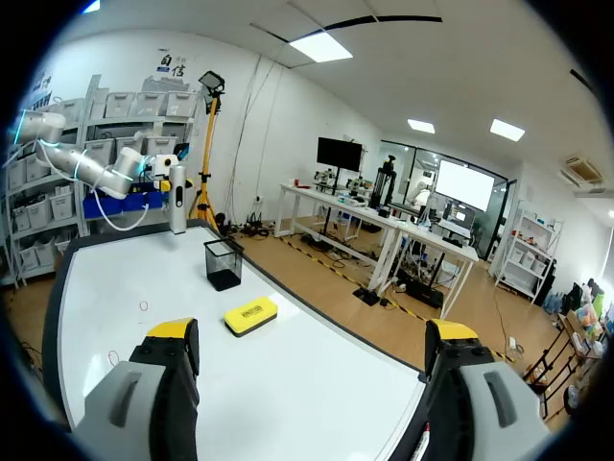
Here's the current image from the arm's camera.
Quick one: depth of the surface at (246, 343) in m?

Roughly 0.32 metres from the viewpoint.

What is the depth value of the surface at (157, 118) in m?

Maybe 1.11 metres.

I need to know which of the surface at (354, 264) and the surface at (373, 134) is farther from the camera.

I think the surface at (373, 134).

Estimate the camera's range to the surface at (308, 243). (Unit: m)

It's 2.86 metres away.

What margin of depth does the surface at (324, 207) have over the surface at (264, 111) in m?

Depth difference is 1.73 metres.

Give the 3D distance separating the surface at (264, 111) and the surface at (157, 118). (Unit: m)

About 1.73 metres.

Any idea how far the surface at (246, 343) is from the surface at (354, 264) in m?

Somewhere around 2.30 metres.

